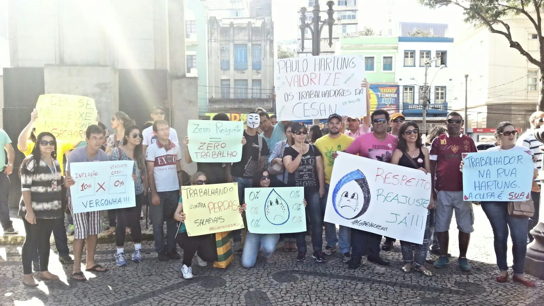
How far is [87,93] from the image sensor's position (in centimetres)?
789

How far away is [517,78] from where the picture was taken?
33.2m

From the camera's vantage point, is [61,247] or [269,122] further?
[269,122]

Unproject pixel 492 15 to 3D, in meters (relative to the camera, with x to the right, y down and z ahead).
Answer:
(8.56, -5.32, 14.81)

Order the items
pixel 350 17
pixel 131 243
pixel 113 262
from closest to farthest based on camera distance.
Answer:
pixel 113 262, pixel 131 243, pixel 350 17

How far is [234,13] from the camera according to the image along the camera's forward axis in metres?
45.1

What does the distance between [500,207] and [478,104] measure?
35.5 meters

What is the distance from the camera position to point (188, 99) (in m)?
9.56

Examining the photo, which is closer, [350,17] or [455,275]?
[455,275]

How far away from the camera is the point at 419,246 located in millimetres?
4613

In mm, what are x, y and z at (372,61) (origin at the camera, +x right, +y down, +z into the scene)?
(9668, -8818, 36781)

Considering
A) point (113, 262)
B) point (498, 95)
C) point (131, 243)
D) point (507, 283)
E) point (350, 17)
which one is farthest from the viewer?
point (350, 17)

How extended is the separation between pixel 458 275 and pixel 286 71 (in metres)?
3.56

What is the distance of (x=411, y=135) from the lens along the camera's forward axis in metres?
4.53

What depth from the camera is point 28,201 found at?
13.5 feet

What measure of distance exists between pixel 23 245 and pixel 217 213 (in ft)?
7.06

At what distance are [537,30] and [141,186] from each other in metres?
15.9

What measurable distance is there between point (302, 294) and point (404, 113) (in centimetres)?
3390

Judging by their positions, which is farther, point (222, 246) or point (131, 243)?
point (131, 243)

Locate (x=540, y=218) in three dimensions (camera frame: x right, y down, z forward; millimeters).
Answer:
(3311, 807, 4715)

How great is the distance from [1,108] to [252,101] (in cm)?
2843

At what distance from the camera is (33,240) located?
4.27 meters

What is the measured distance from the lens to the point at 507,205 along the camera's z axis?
14.2 feet
